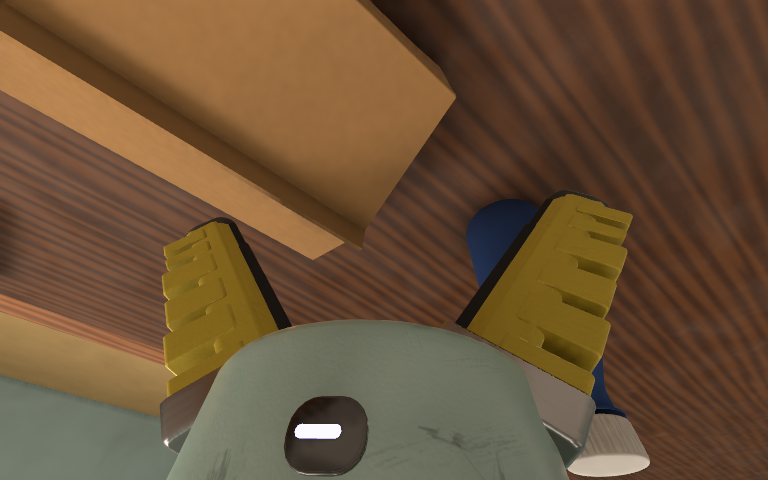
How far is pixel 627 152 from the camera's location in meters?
0.224

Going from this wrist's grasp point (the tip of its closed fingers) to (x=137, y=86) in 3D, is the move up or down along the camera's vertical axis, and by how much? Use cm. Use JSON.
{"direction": "up", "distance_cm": 5.6}

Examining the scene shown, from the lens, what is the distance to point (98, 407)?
8.453 feet

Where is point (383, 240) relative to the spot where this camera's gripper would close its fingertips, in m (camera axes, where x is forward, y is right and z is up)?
(0.171, -0.001, -0.002)

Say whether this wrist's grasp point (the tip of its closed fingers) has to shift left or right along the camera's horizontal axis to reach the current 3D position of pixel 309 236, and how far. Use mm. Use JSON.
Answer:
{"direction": "left", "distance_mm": 45}

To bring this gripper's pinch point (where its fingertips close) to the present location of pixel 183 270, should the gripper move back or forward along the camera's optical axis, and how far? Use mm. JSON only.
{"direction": "back", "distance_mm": 30}

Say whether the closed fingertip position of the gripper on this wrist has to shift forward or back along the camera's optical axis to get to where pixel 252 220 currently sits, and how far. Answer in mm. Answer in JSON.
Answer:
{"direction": "forward", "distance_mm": 67}

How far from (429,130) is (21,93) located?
198mm

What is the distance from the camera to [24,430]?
2.264 m

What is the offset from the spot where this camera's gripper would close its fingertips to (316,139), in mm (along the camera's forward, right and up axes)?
(12, -31, 43)

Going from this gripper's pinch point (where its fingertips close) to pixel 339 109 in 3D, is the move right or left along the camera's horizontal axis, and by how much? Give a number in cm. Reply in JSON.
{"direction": "left", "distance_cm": 2.0}

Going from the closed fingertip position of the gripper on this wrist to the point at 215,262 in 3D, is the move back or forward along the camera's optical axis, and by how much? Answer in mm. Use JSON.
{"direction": "back", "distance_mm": 28}

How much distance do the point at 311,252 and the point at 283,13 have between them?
12.8 centimetres

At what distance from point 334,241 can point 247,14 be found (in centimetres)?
10.7

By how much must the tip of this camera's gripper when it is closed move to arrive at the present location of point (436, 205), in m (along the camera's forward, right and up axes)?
(0.143, 0.045, 0.029)

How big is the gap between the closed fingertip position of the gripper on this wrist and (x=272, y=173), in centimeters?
5.8

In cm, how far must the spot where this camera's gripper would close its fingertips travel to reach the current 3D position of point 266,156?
6.3

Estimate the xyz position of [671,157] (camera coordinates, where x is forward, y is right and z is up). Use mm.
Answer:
(225, 218, 63)

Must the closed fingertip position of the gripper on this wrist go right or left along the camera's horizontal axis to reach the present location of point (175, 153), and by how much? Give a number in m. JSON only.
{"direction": "left", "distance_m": 0.102}

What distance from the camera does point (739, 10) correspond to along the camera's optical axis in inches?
6.68
